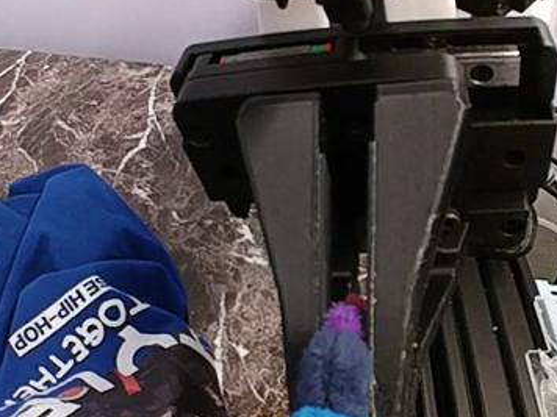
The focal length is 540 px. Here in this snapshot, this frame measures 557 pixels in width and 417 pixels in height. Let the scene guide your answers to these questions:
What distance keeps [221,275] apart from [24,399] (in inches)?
6.85

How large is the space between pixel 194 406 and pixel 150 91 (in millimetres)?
395

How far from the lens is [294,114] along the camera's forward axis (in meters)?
0.117

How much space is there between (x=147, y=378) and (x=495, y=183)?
163mm

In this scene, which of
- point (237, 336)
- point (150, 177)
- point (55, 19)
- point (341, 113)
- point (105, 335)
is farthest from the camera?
point (55, 19)

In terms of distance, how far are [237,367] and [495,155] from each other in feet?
0.718

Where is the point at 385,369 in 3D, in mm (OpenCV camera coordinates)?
(19, 29, 93)

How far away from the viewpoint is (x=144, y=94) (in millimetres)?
532

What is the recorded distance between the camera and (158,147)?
0.465 metres

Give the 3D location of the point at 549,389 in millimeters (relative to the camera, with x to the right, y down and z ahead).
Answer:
(177, 121, 310)

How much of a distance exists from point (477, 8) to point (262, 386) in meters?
0.231

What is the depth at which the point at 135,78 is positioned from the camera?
1.825 ft

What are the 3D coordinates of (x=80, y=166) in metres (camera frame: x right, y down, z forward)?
(-0.142, -0.030, 0.367)

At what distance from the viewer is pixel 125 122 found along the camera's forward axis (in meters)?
0.489

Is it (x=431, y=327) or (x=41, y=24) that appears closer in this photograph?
(x=431, y=327)

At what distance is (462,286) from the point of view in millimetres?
380

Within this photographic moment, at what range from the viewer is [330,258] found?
0.380ft

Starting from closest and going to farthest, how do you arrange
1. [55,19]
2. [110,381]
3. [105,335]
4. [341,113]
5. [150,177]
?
[341,113], [110,381], [105,335], [150,177], [55,19]

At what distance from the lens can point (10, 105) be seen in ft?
1.604

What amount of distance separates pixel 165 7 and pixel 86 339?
0.467 metres

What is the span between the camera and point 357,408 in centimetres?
8.1

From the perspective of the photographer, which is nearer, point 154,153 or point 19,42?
point 154,153

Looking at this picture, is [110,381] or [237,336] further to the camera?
[237,336]
